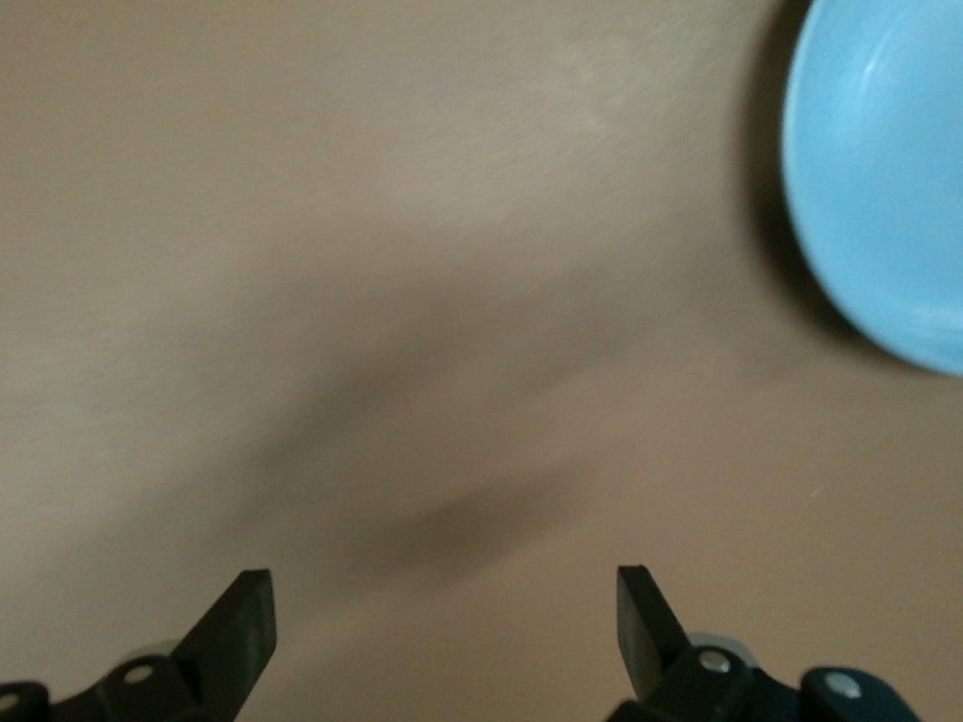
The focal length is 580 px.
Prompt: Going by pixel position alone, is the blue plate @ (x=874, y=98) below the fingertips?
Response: No.

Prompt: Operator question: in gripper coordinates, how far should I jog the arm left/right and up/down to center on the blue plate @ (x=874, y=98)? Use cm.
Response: Go 15.8 cm to the right and 15.2 cm up.

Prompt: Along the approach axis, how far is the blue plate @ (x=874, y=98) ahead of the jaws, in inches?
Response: Estimated 2.7 in.

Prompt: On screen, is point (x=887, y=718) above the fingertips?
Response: No.

